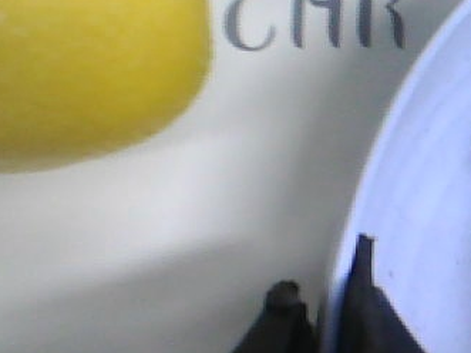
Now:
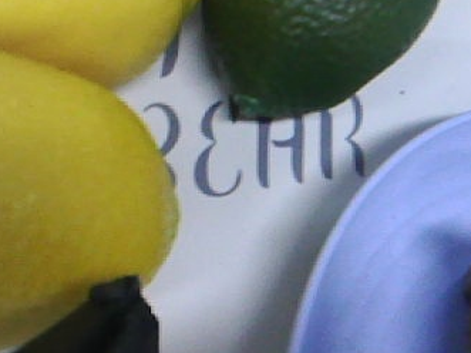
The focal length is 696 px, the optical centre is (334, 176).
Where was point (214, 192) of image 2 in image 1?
[244, 46]
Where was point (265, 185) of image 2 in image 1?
[299, 45]
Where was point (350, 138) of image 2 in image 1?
[391, 6]
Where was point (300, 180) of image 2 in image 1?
[336, 44]
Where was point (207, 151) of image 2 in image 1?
[239, 1]
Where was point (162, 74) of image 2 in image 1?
out of view
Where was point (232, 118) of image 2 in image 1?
out of view
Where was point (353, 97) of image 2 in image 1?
out of view
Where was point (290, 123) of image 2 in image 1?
out of view
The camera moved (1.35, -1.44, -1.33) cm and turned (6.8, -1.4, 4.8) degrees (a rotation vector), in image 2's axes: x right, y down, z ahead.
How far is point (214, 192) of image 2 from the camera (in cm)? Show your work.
In image 1: (244, 46)
Lens distortion: small
Without the rotation = (244, 46) rotated by (-6.8, 1.4, -4.8) degrees = (255, 137)
Parallax in y = 137 - 192 = -55 px
Pixels from centre = 137 - 176 = -39 px
Depth = (focal length * move down - pixels from centre * move ahead) / parallax = (696 * (-1.44) - (-39) * (-1.33)) / (-55) = (-1002.24 - 51.87) / (-55) = -1054.11 / (-55) = 19.2 cm
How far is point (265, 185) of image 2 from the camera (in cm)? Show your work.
In image 1: (299, 45)
Lens distortion: small
Without the rotation = (299, 45) rotated by (-6.8, 1.4, -4.8) degrees = (309, 132)
Parallax in y = 132 - 185 = -53 px
Pixels from centre = 132 - 176 = -44 px
Depth = (focal length * move down - pixels from centre * move ahead) / parallax = (696 * (-1.44) - (-44) * (-1.33)) / (-53) = (-1002.24 - 58.52) / (-53) = -1060.76 / (-53) = 20.0 cm
